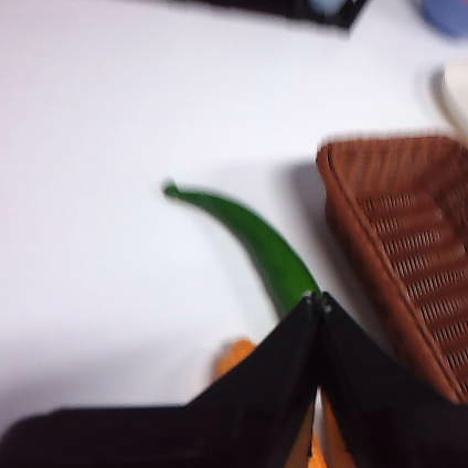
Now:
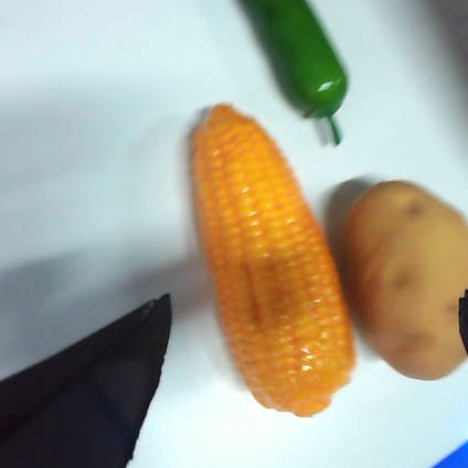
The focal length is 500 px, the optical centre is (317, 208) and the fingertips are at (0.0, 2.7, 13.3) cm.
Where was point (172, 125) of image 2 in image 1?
[201, 355]
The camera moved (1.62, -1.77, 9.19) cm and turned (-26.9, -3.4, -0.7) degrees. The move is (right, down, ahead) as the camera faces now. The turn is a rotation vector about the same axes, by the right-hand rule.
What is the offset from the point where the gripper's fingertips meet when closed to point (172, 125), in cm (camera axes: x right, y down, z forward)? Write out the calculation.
Same point in image 1: (201, 355)
Lens distortion: small
Without the rotation = (201, 355) rotated by (26.9, 3.4, 0.7) degrees = (234, 114)
Shift in x = 234 − 172 = 62 px
Pixels from centre = 234 − 317 = -83 px
Depth = (focal length × move right − pixels from centre × move ahead) ÷ shift = (500 × 1.62 − (-83) × 9.19) ÷ 62 = (810 − (-762.77)) ÷ 62 = 1572.77 ÷ 62 = 25.4 cm
Right of the camera = (x − centre x) × depth ÷ focal length = (172 − 317) × 25.4 ÷ 500 = -7.4 cm
Down from the camera = (y − centre y) × depth ÷ focal length = (125 − 208) × 25.4 ÷ 500 = -4.2 cm
Offset = (right, down, depth) − fingertips = (-7.4, -4.2, 25.4) − (0.0, 2.7, 13.3) = (-7.4, -6.9, 12.1) cm
Between the fingers? no
